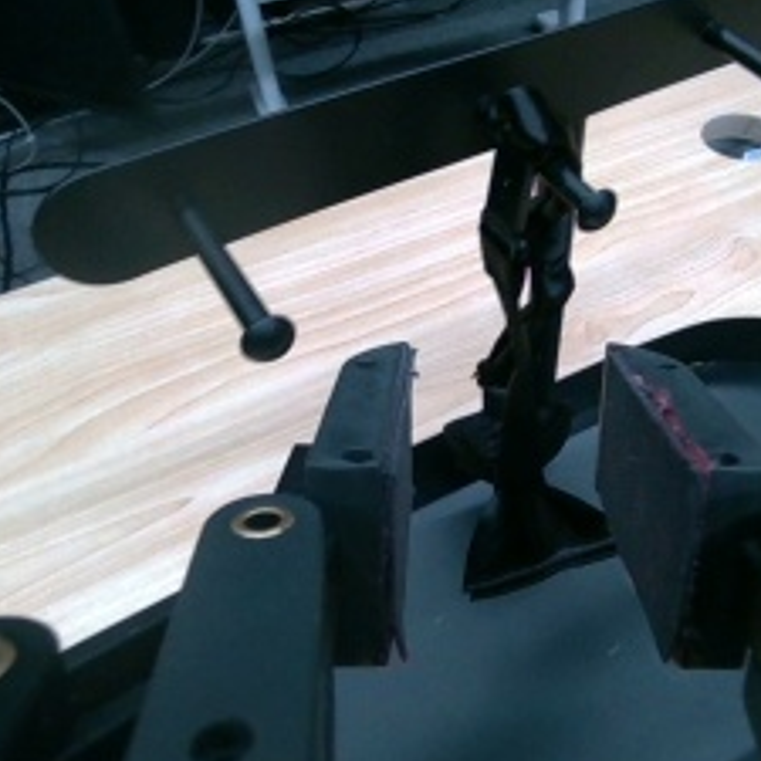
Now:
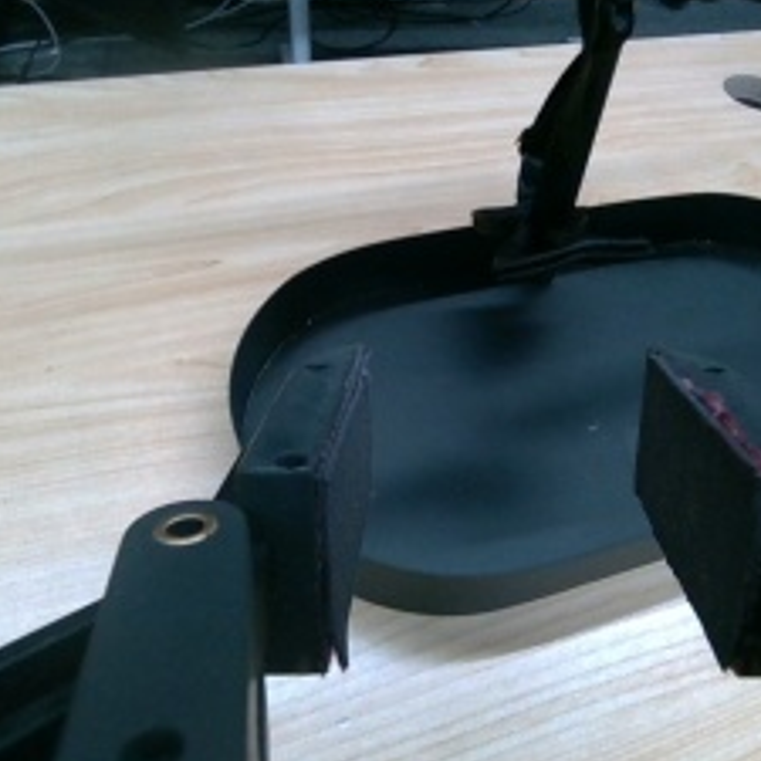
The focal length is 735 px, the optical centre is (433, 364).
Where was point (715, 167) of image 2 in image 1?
[707, 251]
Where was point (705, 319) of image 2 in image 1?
hidden
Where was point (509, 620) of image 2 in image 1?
out of view
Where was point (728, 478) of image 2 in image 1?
on the gripper
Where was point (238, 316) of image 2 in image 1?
hidden
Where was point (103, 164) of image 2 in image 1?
[58, 394]
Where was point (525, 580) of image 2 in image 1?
out of view
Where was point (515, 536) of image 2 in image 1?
out of view
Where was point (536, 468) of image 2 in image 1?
[558, 718]
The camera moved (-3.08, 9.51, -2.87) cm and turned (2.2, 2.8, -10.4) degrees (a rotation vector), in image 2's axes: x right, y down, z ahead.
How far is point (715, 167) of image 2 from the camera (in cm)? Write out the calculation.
In image 1: (707, 251)
Lens distortion: small
Without the rotation = (707, 251) rotated by (-2.2, -2.8, 10.4) degrees = (679, 328)
Parallax in y = 328 − 167 = 161 px
Pixels from centre = 328 − 364 = -36 px
Depth = (focal length × move down − pixels from centre × move ahead) / parallax = (735 × 9.51 − (-36) × (-2.87)) / 161 = (6989.85 − 103.32) / 161 = 6886.53 / 161 = 42.8 cm
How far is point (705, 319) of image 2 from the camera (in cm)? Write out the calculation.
In image 1: hidden, so can't triangulate
Depth ≈ 33.6 cm
